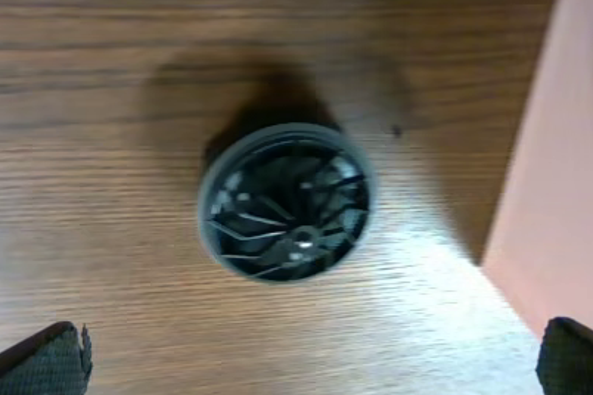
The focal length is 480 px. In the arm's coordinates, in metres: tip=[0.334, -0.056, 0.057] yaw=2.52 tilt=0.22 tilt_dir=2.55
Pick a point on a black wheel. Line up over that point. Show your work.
Black wheel: at (288, 187)
Where the gripper would land: (280, 220)
Error right in the picture ≈ 0.003 m
Error up in the picture ≈ 0.010 m
Picture right, in the arm's axes = (cos(yaw), sin(yaw)) = (cos(2.52), sin(2.52)) = (-0.813, 0.582)
Picture up, in the arm's axes = (-sin(yaw), cos(yaw)) = (-0.582, -0.813)
Move = error right · picture right + error up · picture up = 0.003 · (-0.813, 0.582) + 0.010 · (-0.582, -0.813) = (-0.008, -0.006) m
Target = tip + move = (0.334, -0.056) + (-0.008, -0.006) = (0.326, -0.062) m
Length of the move = √((-0.008)² + (-0.006)²) = 0.010 m
Lined up before the move (within 0.02 m)? 0.010 < 0.02, so yes
